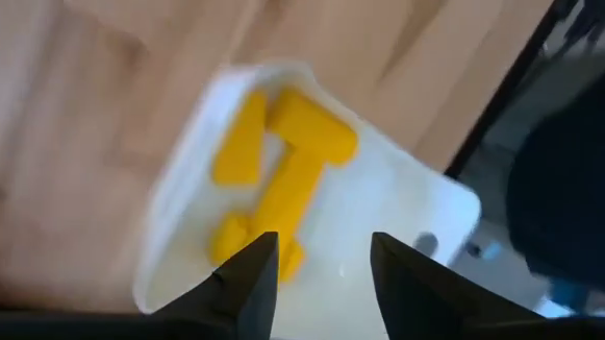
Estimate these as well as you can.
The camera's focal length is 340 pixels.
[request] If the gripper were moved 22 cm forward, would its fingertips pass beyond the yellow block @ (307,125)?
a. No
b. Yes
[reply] b. Yes
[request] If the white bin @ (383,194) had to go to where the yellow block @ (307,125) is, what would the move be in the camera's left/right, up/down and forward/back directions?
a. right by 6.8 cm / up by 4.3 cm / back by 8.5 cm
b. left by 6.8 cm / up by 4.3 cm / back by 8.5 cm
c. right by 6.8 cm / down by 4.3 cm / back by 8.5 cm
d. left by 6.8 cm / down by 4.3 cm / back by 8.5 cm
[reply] b. left by 6.8 cm / up by 4.3 cm / back by 8.5 cm
